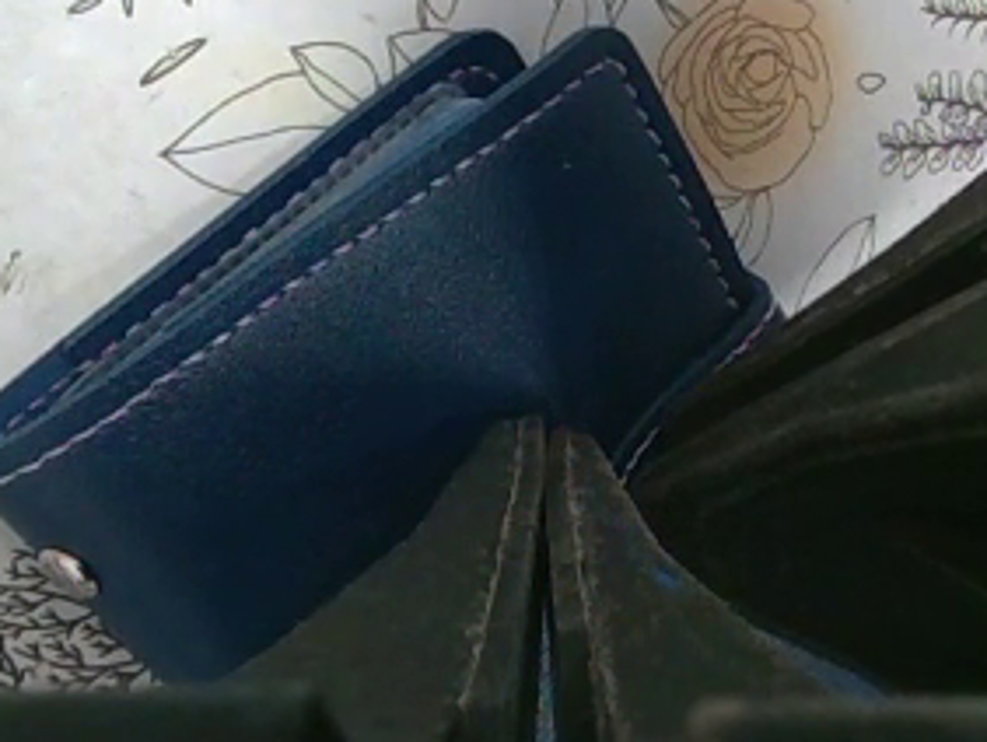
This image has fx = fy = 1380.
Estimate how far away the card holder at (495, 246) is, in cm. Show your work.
Physical size ≈ 7.7 cm
Edge pixels: (94, 597), (677, 138)
Size in pixels = √((677 − 94)² + (597 − 138)²) = 742 px
Distance = focal length × physical size ÷ size in pixels = 1380 × 7.7 ÷ 742 = 14.3 cm
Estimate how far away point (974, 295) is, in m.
0.102
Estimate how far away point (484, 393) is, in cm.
14.6
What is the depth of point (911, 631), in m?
0.122
